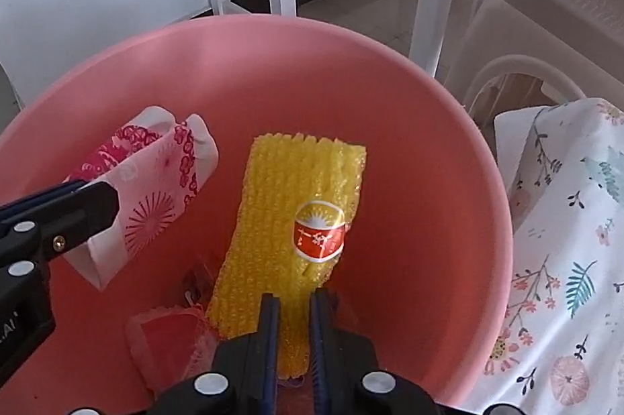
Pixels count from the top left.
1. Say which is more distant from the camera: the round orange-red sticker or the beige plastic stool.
beige plastic stool
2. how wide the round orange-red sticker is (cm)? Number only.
1.5
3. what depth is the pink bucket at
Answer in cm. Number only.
21.1
